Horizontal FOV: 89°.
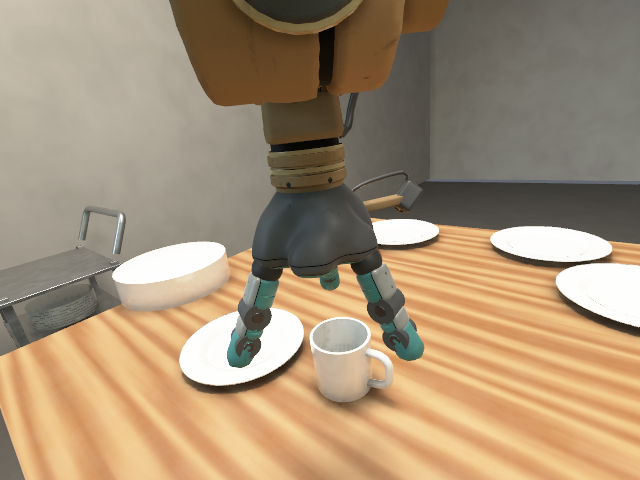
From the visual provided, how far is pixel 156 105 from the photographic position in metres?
2.434

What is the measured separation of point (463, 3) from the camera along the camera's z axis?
213.95 inches

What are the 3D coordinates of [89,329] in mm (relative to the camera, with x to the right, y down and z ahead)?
(-505, 196, 711)

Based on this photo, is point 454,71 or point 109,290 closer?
point 109,290

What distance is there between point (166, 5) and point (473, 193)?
15.169ft

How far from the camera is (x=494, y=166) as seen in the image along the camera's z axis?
19.416 ft

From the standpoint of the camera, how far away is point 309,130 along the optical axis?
21.8 centimetres

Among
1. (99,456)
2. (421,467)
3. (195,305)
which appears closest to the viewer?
(421,467)

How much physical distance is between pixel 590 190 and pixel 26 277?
240.01 inches

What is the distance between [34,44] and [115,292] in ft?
5.266

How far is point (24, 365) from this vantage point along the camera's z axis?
61.2 centimetres

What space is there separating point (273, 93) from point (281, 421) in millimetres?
426

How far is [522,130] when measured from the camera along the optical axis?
548.2cm

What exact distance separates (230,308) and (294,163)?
1.896 ft

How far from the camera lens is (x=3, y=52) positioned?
1.787 m

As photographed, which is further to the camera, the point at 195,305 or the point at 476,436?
the point at 195,305

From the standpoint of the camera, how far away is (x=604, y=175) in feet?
16.434

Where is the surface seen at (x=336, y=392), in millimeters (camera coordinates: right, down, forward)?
(22, 208, 442)

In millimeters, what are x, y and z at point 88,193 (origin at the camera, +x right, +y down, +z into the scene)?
(-1551, -312, 2174)

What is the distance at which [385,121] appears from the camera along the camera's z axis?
5.055m

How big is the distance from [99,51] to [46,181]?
914 millimetres

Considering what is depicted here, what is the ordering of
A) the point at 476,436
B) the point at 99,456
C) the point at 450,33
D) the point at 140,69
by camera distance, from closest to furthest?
the point at 476,436 < the point at 99,456 < the point at 140,69 < the point at 450,33

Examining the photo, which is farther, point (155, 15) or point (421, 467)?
point (155, 15)
